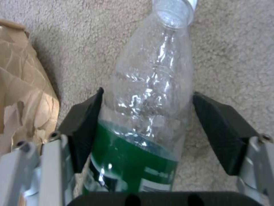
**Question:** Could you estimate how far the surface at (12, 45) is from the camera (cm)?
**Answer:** Depth: 11.6 cm.

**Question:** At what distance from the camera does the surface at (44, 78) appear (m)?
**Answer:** That's 0.134 m.

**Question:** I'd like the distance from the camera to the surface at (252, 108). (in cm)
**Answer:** Close to 10.3 cm.

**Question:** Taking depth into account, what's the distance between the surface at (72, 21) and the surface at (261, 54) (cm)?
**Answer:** I'd say 17.4 cm.

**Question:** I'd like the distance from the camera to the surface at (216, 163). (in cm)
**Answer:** The camera is 11.1 cm from the surface at (216, 163).

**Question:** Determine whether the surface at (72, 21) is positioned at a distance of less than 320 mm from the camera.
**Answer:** Yes.

